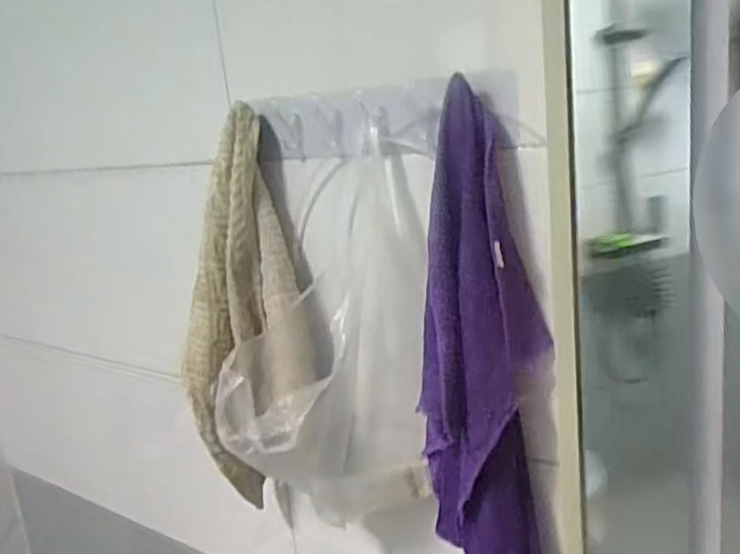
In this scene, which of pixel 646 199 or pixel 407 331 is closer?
pixel 407 331

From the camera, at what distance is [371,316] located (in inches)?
28.83

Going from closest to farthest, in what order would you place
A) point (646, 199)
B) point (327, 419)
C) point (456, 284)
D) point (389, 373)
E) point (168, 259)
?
point (456, 284) → point (327, 419) → point (389, 373) → point (168, 259) → point (646, 199)

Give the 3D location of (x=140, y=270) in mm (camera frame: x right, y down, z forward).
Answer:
(-524, -15, 1614)

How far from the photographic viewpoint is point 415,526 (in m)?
0.844

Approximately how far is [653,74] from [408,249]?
72.81 inches

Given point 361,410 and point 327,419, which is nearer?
point 327,419

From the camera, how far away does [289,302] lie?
75.9 cm

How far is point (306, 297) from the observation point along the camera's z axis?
2.458 ft

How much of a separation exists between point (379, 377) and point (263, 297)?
15.3cm

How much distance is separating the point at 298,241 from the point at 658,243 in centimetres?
186.4

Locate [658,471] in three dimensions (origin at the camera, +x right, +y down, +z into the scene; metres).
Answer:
(0.979, 0.661, 2.401)

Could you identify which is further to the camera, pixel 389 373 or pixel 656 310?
pixel 656 310

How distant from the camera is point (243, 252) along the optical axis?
0.765 meters

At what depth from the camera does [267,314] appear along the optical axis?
0.778m

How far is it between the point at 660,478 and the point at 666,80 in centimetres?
133.1

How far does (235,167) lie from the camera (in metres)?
0.747

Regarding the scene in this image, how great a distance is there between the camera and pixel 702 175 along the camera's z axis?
7.391 ft

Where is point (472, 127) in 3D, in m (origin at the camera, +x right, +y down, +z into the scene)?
(0.086, -0.126, 0.596)

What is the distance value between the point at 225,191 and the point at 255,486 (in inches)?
14.58

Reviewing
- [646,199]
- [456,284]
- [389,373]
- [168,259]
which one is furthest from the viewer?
[646,199]

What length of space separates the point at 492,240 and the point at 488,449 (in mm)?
188

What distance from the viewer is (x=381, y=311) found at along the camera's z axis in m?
0.724
